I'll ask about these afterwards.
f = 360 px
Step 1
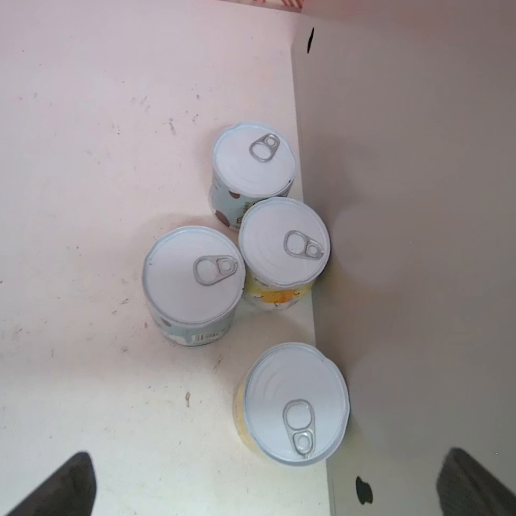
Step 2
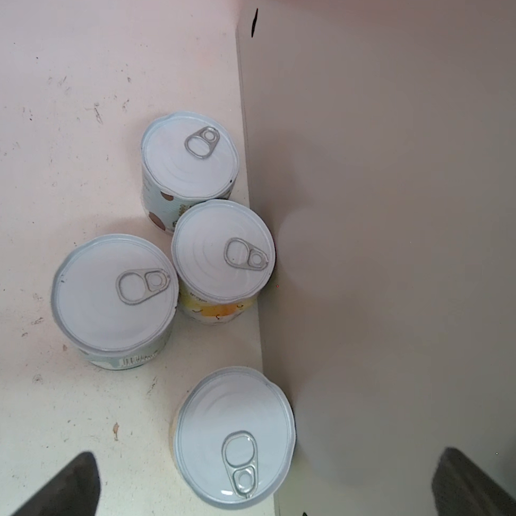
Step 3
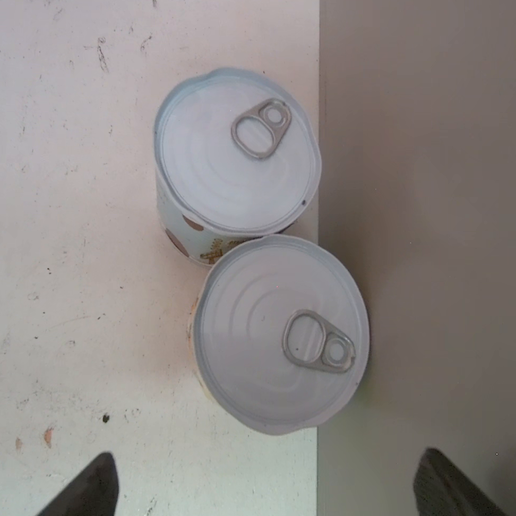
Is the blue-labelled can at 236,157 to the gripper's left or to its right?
left
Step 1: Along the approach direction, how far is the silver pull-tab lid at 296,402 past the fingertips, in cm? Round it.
12
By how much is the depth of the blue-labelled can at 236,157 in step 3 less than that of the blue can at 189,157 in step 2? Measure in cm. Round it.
12
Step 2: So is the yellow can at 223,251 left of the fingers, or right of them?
left
